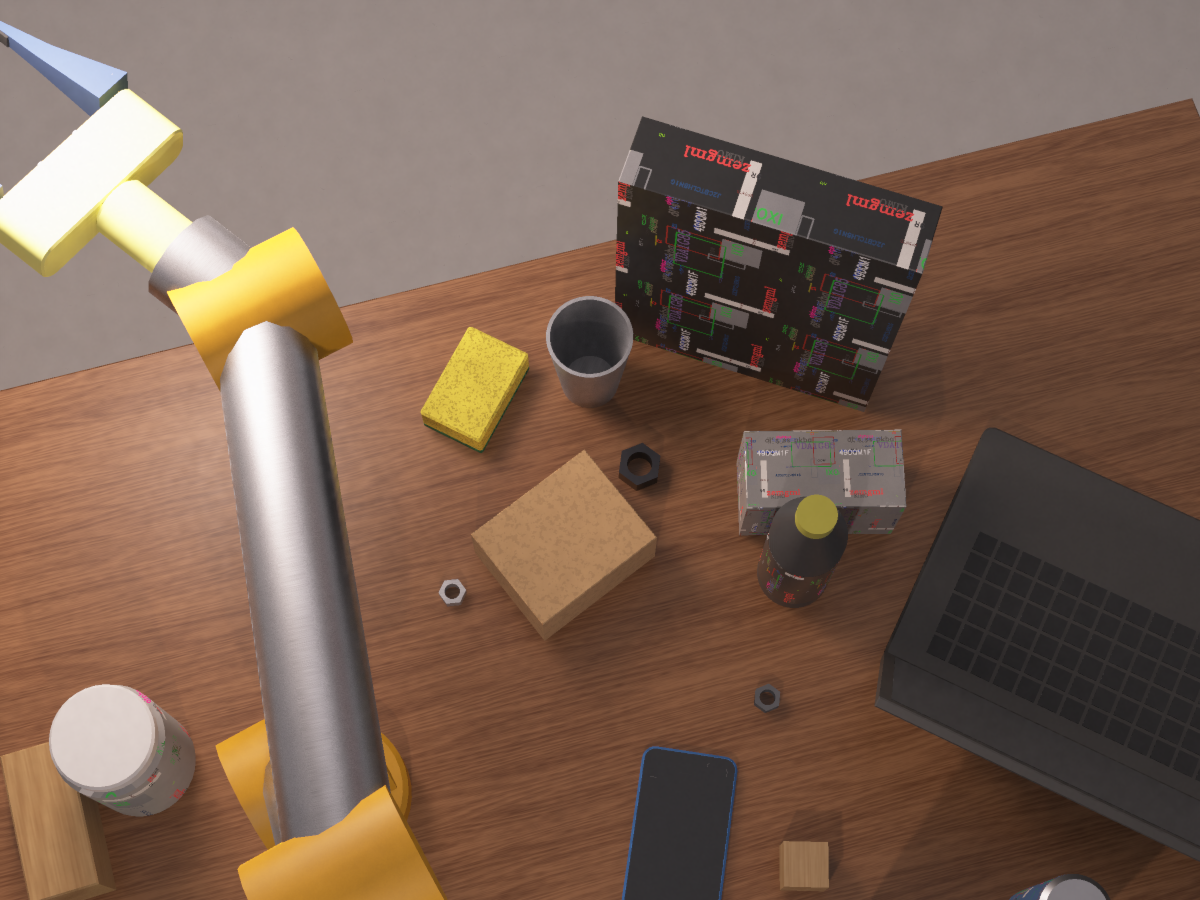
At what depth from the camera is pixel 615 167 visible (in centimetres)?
251.6

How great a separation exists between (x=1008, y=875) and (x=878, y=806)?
0.11 meters

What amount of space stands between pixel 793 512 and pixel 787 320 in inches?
6.11

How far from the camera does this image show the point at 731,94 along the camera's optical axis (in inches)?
100.43

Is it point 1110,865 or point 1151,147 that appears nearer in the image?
point 1110,865

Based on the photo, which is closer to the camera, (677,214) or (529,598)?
(677,214)

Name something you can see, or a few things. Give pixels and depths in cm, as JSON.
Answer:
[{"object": "cube", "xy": [804, 866], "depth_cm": 140.8}, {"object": "cup", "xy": [589, 348], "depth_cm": 155.5}]

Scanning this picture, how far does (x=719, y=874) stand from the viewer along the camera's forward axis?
1431mm

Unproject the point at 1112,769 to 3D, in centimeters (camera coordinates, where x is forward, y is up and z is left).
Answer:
(140.6, -24.2, -38.7)

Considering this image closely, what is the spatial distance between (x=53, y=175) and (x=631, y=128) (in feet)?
4.49

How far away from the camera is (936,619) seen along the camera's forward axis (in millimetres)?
1490

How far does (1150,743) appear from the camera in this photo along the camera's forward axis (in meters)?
1.46

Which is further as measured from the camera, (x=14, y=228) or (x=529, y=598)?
(x=529, y=598)

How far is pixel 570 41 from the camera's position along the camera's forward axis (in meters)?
2.58

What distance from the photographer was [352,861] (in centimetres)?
104.2

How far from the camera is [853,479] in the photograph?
145.4 centimetres

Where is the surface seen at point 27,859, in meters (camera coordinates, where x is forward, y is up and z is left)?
(1.386, -0.305, 0.427)

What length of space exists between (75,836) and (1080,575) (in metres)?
0.81
